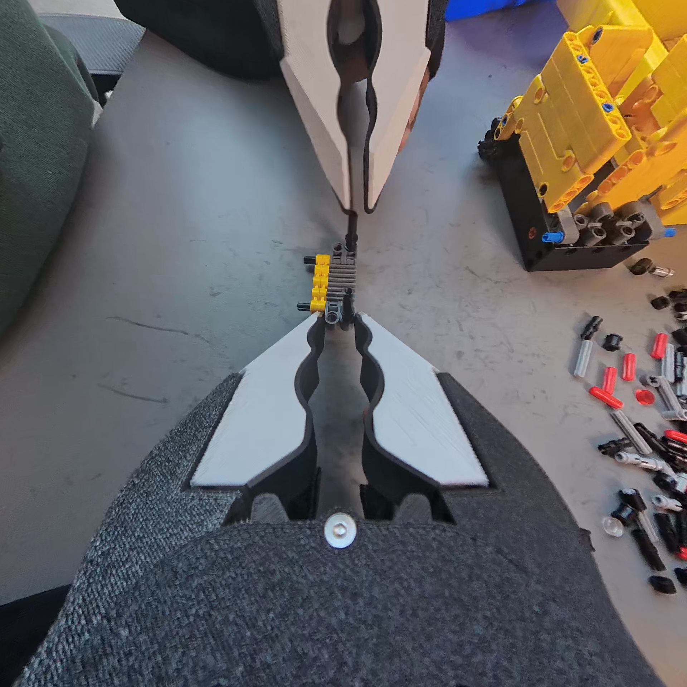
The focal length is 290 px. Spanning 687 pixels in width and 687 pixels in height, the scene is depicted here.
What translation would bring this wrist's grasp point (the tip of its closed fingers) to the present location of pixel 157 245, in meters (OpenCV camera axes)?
(-0.112, -0.045, 0.022)

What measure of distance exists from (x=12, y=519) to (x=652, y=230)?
34.2 centimetres

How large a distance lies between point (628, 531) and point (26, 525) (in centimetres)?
27.9

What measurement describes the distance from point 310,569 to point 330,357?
0.12 meters

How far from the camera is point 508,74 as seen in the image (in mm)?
240

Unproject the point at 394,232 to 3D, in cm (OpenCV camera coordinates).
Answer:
(3.3, -7.2, 18.6)

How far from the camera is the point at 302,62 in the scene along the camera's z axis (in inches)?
4.76

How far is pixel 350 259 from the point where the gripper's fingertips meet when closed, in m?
0.04

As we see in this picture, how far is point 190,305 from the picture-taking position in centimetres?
16.4

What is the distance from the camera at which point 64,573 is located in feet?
0.40

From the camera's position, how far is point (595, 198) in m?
0.15

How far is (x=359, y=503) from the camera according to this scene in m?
0.14

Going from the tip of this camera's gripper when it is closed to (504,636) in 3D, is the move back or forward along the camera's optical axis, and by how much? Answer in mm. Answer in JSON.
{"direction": "back", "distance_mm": 112}

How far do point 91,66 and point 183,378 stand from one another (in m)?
0.38

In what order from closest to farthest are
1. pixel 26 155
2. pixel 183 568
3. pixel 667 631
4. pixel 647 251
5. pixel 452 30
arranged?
pixel 183 568, pixel 667 631, pixel 26 155, pixel 647 251, pixel 452 30

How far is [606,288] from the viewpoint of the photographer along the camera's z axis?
0.18 metres

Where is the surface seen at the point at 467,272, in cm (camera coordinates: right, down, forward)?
(7.7, -4.4, 18.0)

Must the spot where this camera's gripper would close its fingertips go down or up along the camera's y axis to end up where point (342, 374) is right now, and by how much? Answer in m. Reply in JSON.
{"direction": "down", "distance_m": 0.031}

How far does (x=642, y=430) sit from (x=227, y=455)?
0.20 m

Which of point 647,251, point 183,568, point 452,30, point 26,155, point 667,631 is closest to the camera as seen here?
point 183,568

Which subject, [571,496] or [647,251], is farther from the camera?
[647,251]

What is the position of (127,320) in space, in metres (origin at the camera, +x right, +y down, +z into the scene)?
(-0.119, -0.013, 0.159)

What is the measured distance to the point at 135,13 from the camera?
0.740ft

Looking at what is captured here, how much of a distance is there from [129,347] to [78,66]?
8.27 inches

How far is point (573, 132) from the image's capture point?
13.5cm

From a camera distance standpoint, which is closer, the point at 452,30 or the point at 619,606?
the point at 619,606

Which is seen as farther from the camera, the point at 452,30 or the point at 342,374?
the point at 452,30
